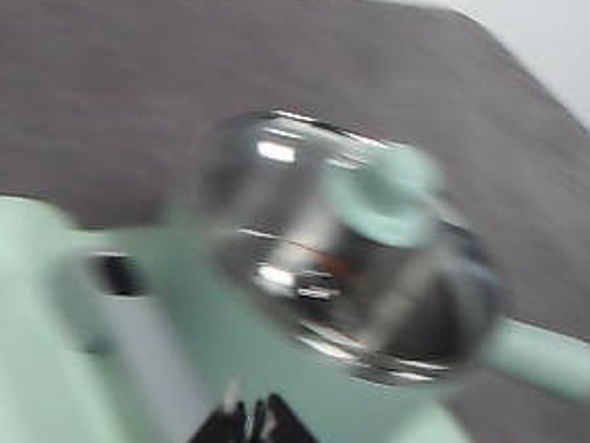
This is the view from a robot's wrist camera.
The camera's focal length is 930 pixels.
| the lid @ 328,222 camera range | 0.404 m |
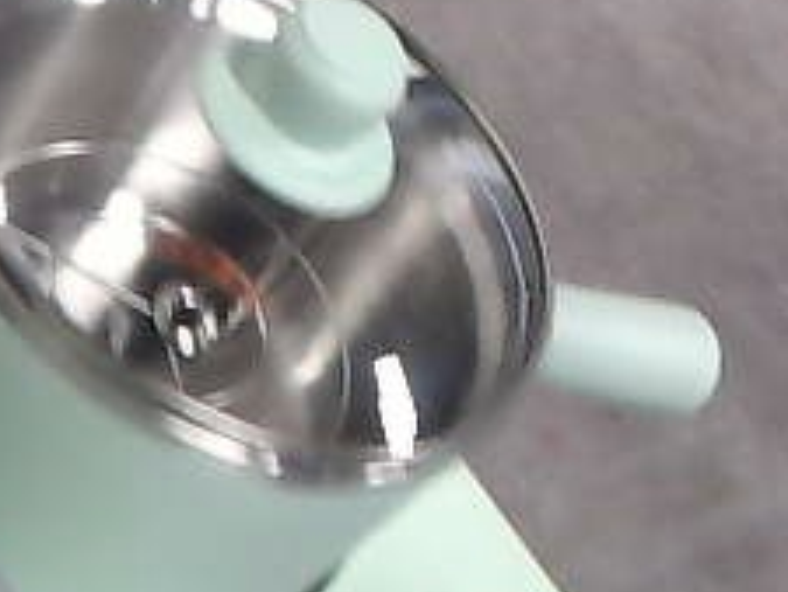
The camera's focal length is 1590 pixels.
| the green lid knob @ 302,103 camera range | 0.335 m |
